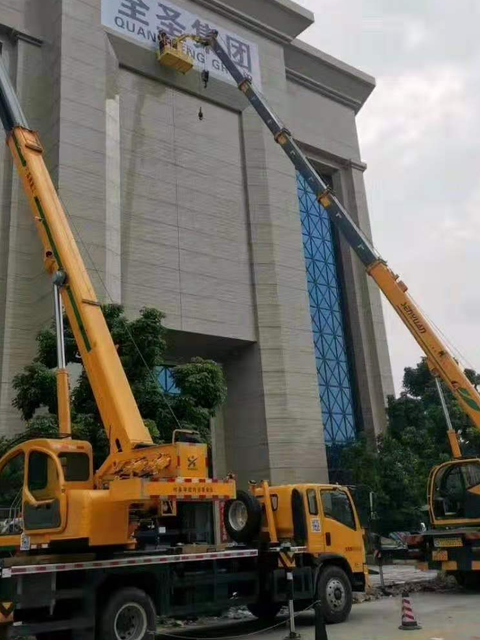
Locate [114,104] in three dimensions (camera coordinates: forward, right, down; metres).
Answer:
(29.14, -5.45, -9.39)

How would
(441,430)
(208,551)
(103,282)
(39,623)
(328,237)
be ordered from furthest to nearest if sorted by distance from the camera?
1. (328,237)
2. (441,430)
3. (103,282)
4. (208,551)
5. (39,623)

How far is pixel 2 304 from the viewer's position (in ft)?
84.0

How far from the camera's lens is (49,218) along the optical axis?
13.0m

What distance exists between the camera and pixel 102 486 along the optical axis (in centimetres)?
1113

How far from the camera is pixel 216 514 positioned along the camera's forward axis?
1245 cm

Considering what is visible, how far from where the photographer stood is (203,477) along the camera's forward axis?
36.4ft

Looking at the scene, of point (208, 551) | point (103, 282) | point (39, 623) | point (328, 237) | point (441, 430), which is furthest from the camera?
point (328, 237)

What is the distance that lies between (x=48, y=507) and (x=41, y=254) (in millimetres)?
17360

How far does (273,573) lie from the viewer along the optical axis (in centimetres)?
1284

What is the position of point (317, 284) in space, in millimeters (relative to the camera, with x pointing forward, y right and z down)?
(39457, 4449, -2092)

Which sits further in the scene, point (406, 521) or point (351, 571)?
point (406, 521)

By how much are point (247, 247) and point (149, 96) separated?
841 centimetres

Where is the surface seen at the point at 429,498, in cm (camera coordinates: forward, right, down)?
(1857, 497, 466)

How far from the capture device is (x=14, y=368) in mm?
24813

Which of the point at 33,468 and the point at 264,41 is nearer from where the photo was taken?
the point at 33,468

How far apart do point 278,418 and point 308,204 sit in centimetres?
1479

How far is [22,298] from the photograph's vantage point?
25806mm

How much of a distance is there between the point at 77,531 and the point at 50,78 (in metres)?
22.9

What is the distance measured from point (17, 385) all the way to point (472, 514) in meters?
12.2

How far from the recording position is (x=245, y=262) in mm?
32606

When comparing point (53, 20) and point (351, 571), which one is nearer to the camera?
point (351, 571)

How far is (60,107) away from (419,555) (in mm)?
20541
